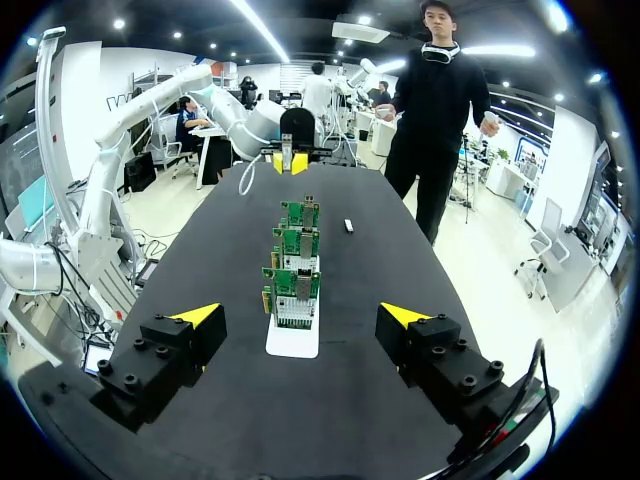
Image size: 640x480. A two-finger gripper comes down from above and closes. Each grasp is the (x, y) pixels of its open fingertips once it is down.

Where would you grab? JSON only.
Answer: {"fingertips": [[259, 285], [324, 287]]}

